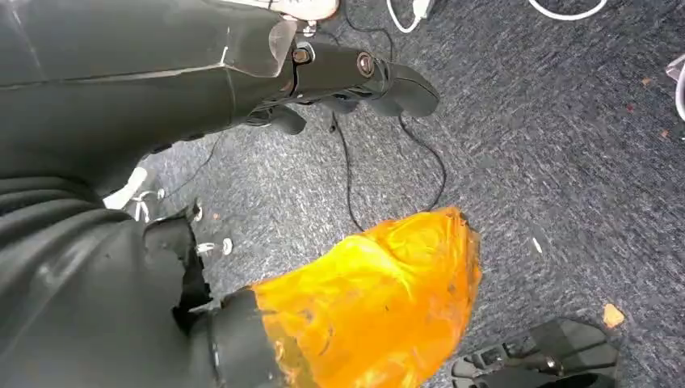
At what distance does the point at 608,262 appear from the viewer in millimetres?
513

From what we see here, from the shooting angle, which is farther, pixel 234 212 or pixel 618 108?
pixel 234 212

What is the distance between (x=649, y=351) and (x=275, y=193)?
2.678ft

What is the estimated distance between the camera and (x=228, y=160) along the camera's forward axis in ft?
3.656

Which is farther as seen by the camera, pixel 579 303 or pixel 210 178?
pixel 210 178

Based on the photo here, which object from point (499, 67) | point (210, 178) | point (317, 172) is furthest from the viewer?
point (210, 178)

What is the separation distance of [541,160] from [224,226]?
2.868 feet

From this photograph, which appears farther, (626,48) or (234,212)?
(234,212)

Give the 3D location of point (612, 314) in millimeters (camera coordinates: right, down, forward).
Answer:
(387, 173, 501)

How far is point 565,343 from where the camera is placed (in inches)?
20.36

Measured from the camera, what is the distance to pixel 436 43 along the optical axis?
74.8cm

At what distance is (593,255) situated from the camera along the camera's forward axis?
52.5cm

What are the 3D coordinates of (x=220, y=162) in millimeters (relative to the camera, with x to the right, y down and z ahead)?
(-423, -112, 1139)

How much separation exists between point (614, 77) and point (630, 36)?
0.067 meters

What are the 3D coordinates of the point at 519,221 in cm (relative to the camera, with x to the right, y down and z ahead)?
(29.3, 4.3, 59.3)

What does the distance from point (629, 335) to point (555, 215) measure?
194 millimetres

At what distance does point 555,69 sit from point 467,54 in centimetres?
17.1

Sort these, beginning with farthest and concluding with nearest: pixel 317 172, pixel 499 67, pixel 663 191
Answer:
pixel 317 172
pixel 499 67
pixel 663 191

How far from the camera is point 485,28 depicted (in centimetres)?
68.8

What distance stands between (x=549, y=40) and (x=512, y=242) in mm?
368

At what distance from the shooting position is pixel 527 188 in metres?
0.593

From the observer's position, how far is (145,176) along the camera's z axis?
1.409 meters

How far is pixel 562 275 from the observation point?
0.544m
